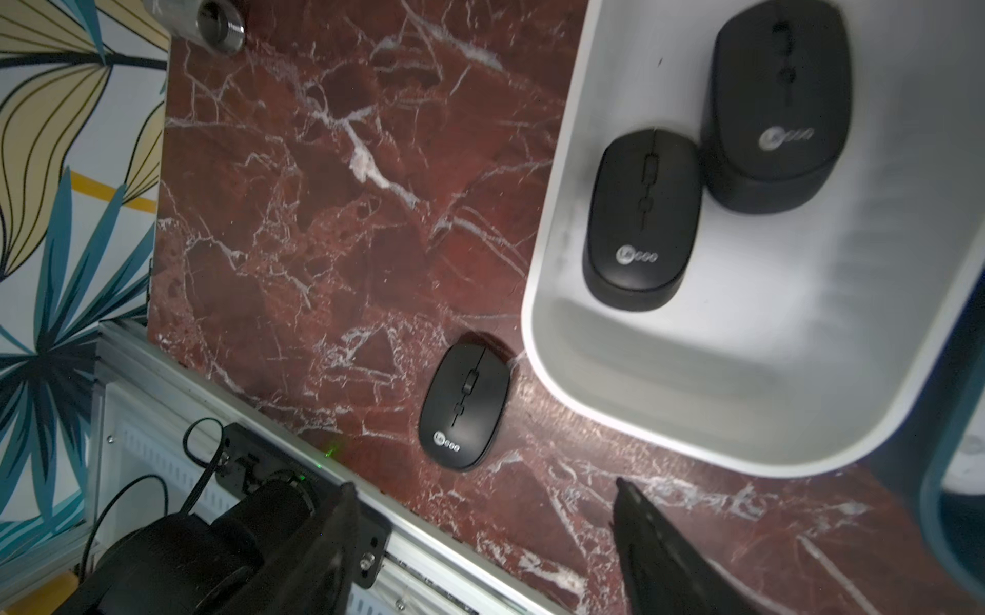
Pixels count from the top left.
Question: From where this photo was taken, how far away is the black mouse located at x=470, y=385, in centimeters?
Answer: 24.3 centimeters

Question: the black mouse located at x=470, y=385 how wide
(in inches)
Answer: 2.2 inches

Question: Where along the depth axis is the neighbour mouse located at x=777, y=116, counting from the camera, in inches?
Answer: 6.5 inches

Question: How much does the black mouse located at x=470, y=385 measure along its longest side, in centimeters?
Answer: 8.6 centimeters

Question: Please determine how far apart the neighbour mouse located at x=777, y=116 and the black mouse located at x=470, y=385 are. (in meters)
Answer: 0.219 meters

